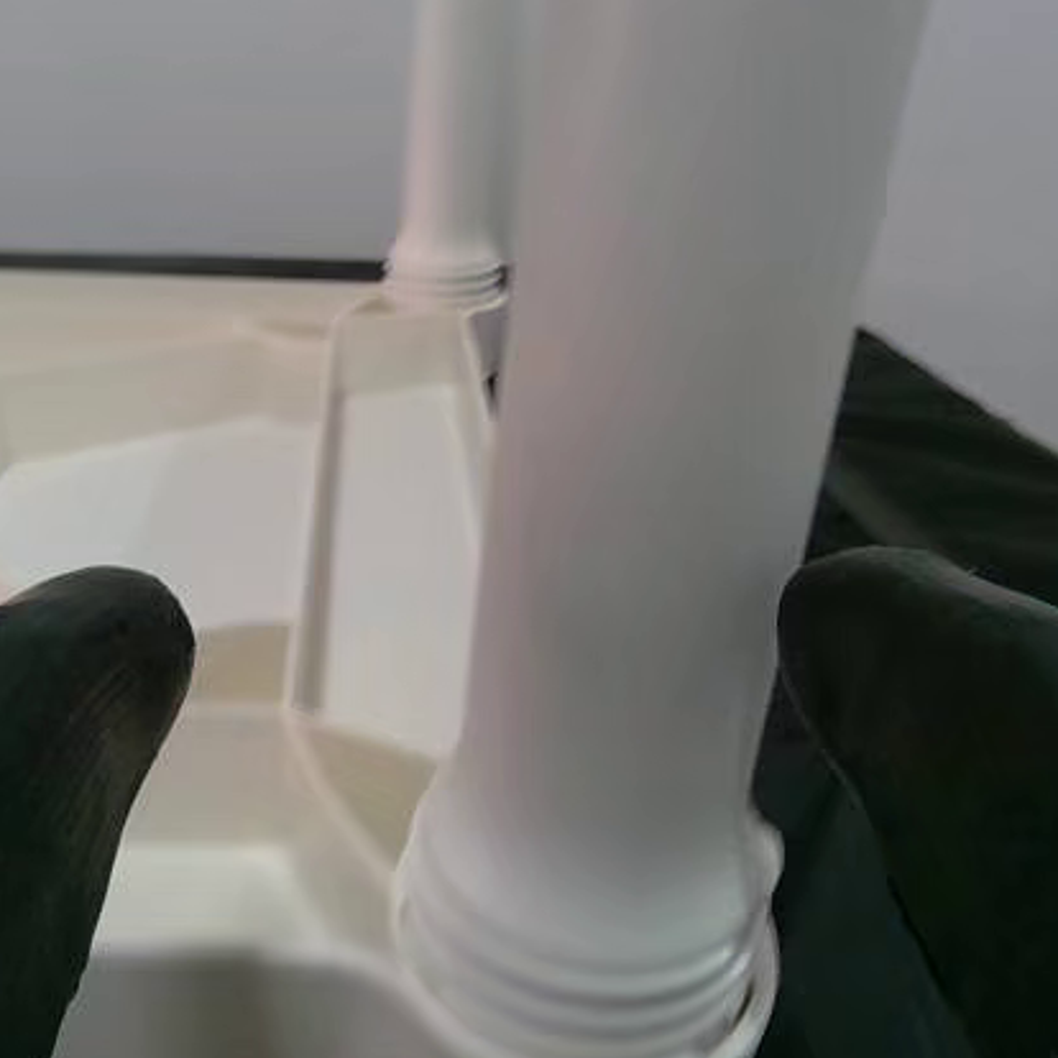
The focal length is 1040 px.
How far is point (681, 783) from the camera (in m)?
0.106
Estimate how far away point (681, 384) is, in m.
0.093
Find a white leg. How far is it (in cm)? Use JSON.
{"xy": [729, 29], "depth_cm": 8.3}
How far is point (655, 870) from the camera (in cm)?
10.9
